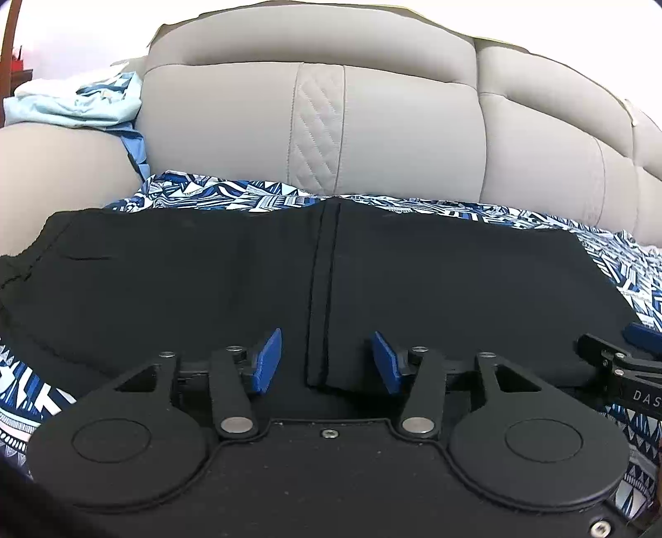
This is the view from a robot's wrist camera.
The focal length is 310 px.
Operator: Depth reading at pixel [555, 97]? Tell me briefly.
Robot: That's 19.3 inches.
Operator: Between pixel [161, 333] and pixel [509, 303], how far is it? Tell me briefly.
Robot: About 9.0 inches apart.
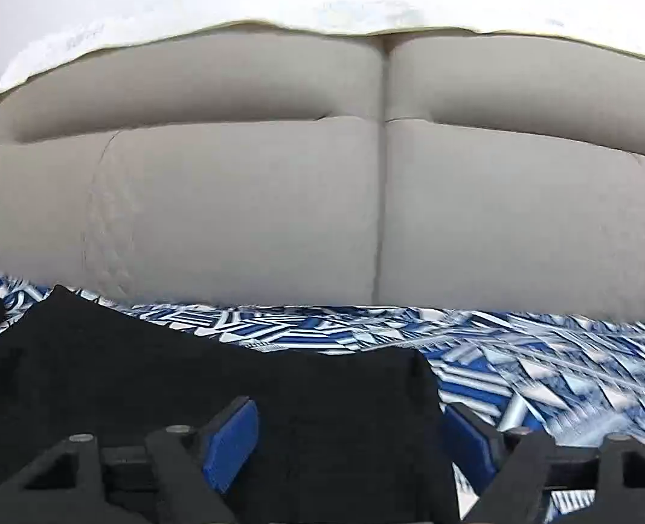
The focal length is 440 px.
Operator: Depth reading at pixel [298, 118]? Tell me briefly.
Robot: That's 22.9 inches.
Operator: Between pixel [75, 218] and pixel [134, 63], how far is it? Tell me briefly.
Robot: About 9.4 inches apart.
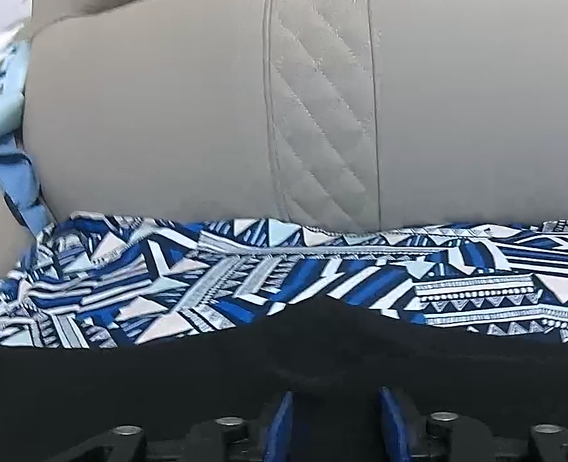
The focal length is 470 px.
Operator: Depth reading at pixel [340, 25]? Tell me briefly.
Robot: That's 13.2 inches.
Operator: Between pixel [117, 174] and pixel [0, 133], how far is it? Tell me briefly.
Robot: About 6.7 inches apart.
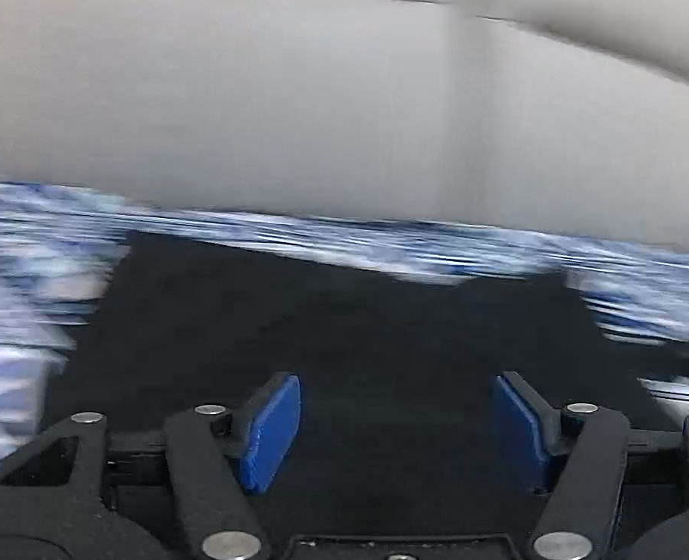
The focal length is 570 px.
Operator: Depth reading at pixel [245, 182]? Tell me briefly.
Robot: That's 20.9 inches.
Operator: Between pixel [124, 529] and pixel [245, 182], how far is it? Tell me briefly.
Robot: About 19.2 inches apart.
